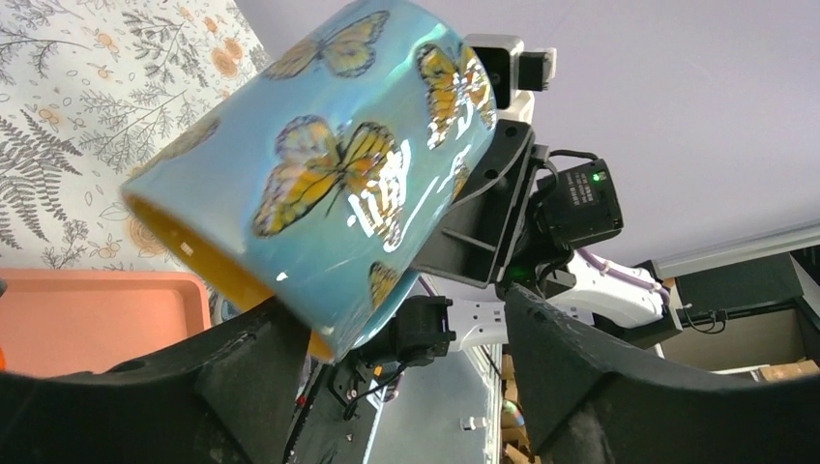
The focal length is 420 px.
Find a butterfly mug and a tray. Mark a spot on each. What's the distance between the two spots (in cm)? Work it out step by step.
Butterfly mug: at (342, 145), depth ≈ 11.5 cm
Tray: at (86, 319), depth ≈ 31.3 cm
Offset in the image plane ≈ 24.5 cm
Depth offset = 31.3 - 11.5 = 19.8 cm
Total distance = √(offset in the image plane² + depth offset²) = √(24.5² + 19.8²) = 31.5 cm
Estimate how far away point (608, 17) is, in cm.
57.0
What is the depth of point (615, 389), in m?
0.07
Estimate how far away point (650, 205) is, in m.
0.74
